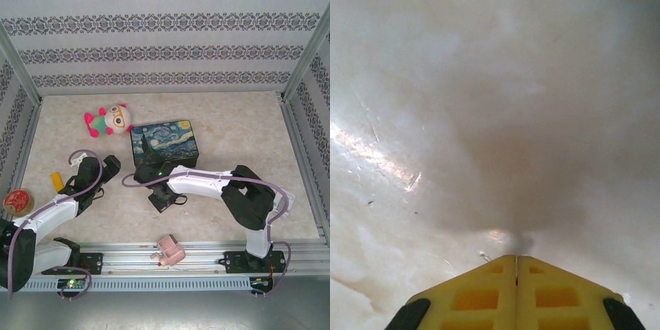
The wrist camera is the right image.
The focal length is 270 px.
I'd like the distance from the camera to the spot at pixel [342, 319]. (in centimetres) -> 11.7 centimeters
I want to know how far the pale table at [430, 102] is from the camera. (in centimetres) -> 9.0 centimeters
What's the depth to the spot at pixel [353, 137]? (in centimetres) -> 9.3 centimeters
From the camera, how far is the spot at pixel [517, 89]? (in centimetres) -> 9.0 centimeters
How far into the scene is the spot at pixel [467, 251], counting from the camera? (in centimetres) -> 10.9 centimeters
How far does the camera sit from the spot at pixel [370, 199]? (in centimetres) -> 10.0 centimeters
